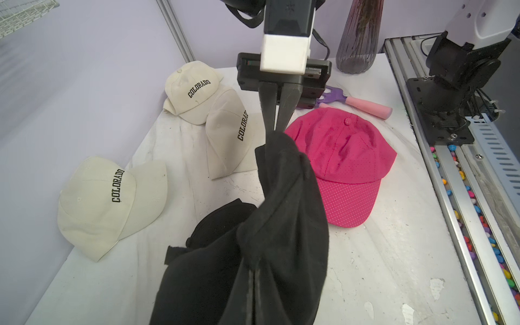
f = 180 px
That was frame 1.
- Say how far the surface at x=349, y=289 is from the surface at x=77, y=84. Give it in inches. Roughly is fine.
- approx. 26 inches
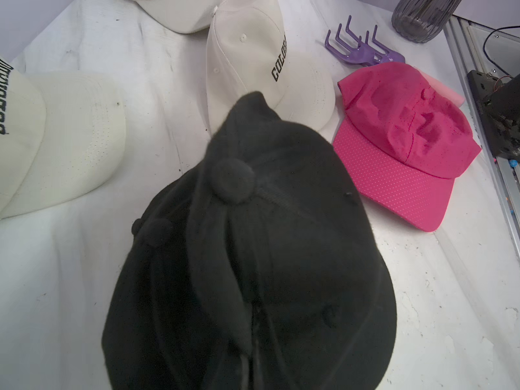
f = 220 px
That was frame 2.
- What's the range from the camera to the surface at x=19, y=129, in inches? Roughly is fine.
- approx. 8 inches
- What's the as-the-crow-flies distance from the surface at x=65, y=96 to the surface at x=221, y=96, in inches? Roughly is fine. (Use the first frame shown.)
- approx. 13 inches
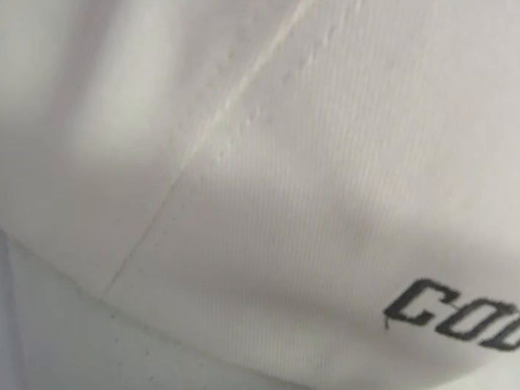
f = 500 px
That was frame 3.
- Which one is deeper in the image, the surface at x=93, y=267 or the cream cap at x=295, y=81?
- the surface at x=93, y=267
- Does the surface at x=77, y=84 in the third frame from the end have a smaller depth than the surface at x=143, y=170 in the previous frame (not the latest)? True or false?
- false
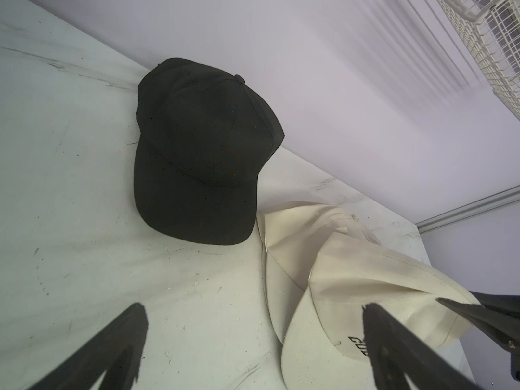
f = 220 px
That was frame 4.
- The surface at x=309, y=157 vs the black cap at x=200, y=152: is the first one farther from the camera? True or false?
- true
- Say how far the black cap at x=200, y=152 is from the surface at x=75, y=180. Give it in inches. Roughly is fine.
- approx. 6 inches
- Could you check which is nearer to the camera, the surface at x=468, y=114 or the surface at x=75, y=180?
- the surface at x=75, y=180
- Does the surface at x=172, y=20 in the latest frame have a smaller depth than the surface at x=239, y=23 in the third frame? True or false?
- false
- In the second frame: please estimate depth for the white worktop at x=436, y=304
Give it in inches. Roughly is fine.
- approx. 10 inches
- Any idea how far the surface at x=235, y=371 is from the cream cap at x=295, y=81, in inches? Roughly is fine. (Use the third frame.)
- approx. 3 inches
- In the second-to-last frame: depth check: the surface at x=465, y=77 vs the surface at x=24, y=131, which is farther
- the surface at x=24, y=131
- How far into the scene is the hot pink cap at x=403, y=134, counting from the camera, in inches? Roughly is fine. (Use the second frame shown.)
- approx. 12 inches
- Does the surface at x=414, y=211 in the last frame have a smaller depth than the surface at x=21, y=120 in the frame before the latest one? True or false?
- false
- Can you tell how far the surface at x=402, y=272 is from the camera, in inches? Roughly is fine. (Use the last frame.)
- approx. 9 inches
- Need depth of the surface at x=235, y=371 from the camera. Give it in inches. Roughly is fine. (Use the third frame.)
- approx. 5 inches
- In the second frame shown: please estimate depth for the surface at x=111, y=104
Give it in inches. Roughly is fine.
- approx. 10 inches
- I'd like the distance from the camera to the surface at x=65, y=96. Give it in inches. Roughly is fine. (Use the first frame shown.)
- approx. 16 inches
